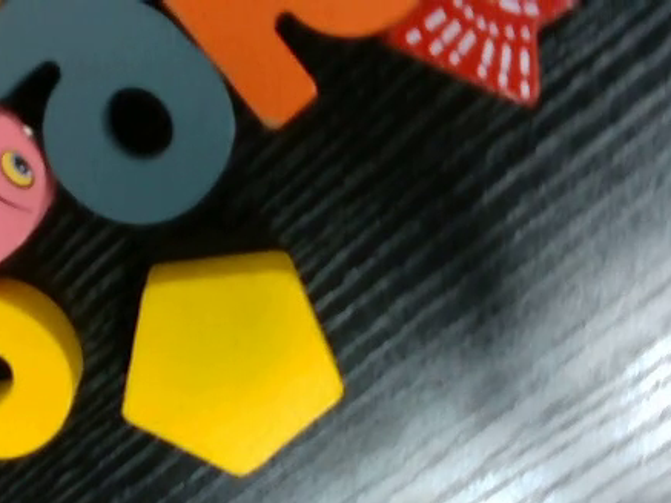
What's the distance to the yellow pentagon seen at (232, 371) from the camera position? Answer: 5.9 inches.
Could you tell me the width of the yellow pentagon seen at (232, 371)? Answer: 1.3 inches.
